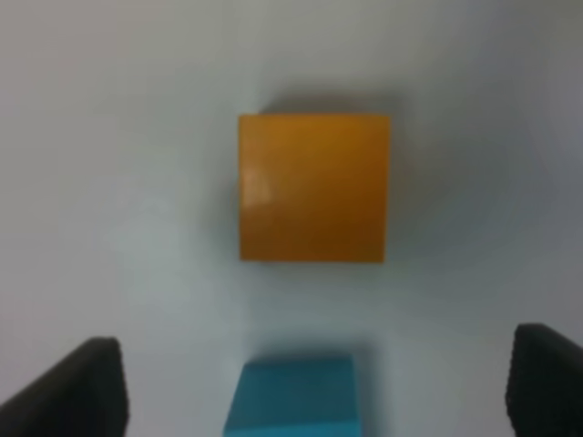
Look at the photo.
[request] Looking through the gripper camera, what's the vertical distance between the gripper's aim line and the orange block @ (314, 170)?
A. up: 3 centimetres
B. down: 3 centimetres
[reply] A
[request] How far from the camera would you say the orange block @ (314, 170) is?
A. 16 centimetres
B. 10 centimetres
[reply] A
